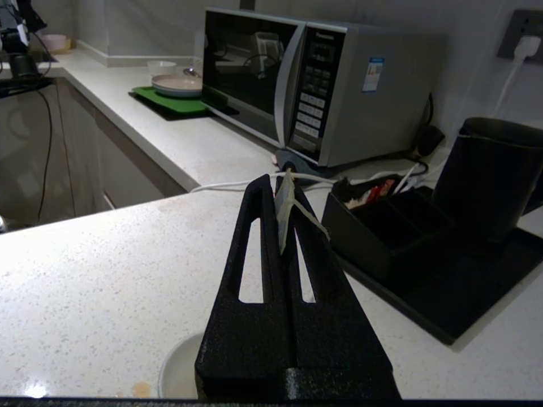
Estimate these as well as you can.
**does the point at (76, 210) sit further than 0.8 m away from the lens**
yes

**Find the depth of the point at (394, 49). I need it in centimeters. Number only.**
73.1

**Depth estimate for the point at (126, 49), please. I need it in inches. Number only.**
59.2

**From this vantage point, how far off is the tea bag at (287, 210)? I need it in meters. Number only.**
0.106

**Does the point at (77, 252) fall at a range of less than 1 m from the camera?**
yes

